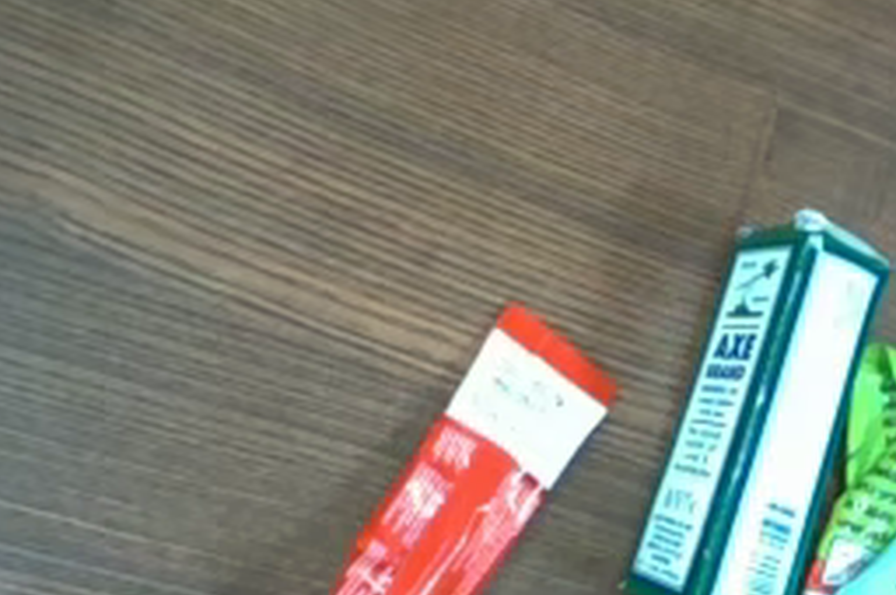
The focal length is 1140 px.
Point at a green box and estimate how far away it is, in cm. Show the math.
Pixel: (740, 498)
Opposite edges: (688, 403), (841, 454)
Apparent size = sqrt((841 - 688)**2 + (454 - 403)**2) = 161 px
Physical size ~ 3.6 cm
Depth = focal length * physical size / apparent size = 1140 * 3.6 / 161 = 25.5 cm
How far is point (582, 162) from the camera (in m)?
0.29
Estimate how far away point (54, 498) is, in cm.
24.5
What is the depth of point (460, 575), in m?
0.25
